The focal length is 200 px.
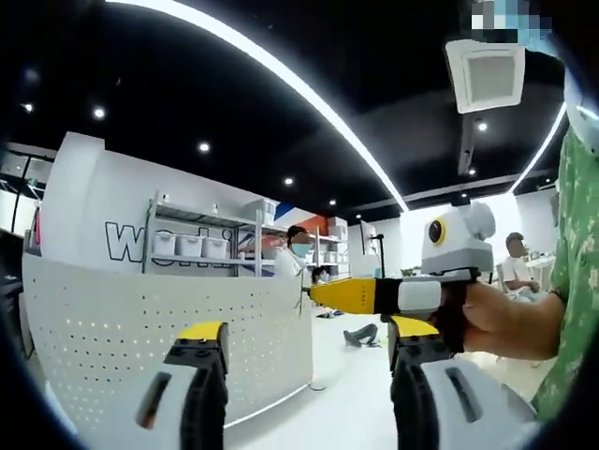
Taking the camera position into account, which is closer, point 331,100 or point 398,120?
point 331,100

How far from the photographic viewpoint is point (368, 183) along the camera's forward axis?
418.5 centimetres

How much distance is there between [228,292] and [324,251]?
4.086 m

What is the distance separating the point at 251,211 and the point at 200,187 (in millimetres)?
925

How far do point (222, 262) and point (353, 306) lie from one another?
2.368m

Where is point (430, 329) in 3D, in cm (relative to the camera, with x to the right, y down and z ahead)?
(6.7, 5.3, 8.0)

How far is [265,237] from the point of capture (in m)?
3.611

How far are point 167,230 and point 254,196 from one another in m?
1.814

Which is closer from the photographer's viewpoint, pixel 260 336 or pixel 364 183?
pixel 260 336

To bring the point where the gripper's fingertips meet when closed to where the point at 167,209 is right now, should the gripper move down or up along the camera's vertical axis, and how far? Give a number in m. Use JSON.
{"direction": "up", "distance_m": 0.282}

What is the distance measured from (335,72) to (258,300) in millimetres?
2156

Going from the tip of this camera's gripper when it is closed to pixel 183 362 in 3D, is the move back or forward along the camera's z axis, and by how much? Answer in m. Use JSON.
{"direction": "back", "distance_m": 0.065}

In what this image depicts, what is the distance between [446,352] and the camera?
0.057 m

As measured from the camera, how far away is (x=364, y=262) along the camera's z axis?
5.028 meters

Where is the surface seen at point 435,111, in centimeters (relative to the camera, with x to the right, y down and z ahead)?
(177.2, -159.6, 186.8)

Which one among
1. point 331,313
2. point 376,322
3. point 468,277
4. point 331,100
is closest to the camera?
point 468,277

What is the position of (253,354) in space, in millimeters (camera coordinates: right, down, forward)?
(-115, 281, 371)

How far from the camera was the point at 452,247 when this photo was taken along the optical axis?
136 mm

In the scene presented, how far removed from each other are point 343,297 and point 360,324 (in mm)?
1210

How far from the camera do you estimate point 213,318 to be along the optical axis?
322 millimetres

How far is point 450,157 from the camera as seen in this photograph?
2.880 m

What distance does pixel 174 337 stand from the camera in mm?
251

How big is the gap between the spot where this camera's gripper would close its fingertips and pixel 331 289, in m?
0.026

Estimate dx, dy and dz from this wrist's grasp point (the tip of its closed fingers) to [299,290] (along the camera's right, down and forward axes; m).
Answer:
(-0.009, 0.116, 0.407)

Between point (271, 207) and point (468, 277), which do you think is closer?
point (468, 277)

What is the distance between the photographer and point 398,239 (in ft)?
17.747

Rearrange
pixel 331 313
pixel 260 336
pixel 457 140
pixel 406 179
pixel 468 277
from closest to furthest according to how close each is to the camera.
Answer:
pixel 468 277 < pixel 260 336 < pixel 331 313 < pixel 457 140 < pixel 406 179
